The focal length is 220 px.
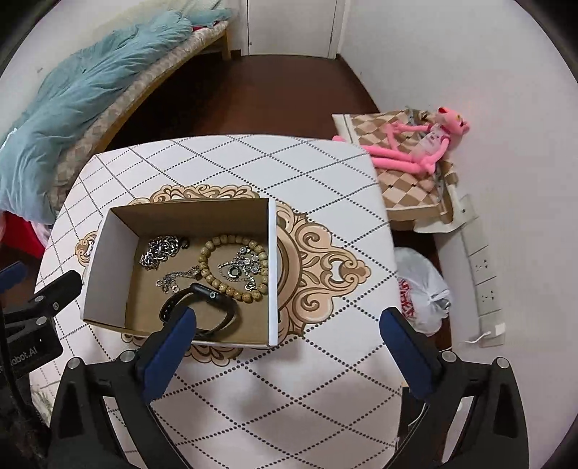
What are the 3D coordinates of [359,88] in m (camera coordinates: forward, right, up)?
(1.251, 0.521, 1.133)

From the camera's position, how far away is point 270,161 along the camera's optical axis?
0.981 ft

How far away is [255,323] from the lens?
206 mm

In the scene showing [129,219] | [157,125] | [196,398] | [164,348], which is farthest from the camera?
[157,125]

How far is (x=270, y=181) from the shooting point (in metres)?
0.28

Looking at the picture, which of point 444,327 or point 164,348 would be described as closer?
point 164,348

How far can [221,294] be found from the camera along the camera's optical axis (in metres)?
0.19

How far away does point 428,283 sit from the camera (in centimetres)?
52.1

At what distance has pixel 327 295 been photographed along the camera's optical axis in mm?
223

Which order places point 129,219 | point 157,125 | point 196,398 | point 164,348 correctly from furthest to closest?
1. point 157,125
2. point 129,219
3. point 196,398
4. point 164,348

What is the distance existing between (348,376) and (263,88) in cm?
157.0

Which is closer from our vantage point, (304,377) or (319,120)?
(304,377)

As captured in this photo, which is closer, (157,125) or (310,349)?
(310,349)

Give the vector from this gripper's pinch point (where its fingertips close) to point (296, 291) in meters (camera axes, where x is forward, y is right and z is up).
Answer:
(0.094, 0.008, -0.010)

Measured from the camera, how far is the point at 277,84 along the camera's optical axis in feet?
4.07

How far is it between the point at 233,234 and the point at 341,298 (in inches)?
5.28

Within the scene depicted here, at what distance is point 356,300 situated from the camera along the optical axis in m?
0.22

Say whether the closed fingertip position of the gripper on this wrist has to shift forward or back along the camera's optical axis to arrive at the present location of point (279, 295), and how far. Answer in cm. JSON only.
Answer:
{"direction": "forward", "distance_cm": 9.1}

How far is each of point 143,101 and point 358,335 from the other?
1.04m

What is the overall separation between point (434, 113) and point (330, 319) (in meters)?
0.83

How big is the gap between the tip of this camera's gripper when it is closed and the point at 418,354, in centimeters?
7.9

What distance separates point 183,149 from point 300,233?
0.24 metres

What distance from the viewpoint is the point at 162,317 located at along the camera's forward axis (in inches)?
7.34

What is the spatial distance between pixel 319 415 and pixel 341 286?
138mm

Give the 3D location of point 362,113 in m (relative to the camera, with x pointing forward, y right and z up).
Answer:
(1.132, 0.456, 0.801)

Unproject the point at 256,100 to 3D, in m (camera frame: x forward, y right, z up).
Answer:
(1.119, -0.185, 0.862)

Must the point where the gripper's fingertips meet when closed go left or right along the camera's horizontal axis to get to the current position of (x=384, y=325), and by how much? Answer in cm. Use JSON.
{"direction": "right", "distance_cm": 5.0}
